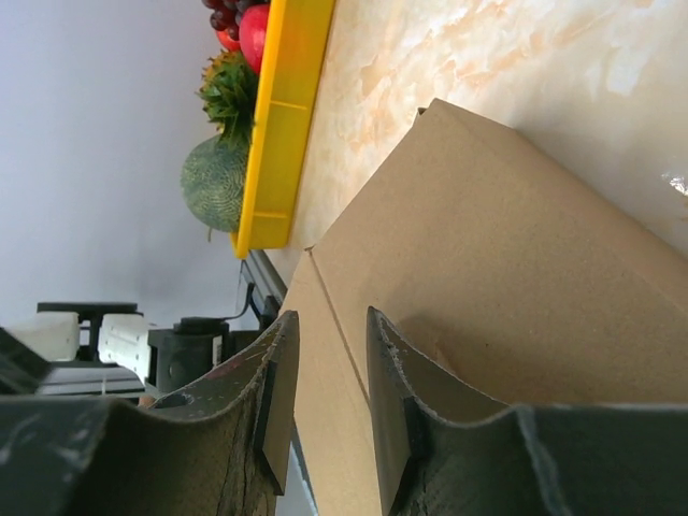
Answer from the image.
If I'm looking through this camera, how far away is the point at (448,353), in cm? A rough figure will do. 13 cm
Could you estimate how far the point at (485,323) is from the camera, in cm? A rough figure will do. 12 cm
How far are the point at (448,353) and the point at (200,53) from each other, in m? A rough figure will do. 0.64 m
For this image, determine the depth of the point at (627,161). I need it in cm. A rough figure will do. 15 cm
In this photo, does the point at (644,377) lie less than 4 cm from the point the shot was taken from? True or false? false
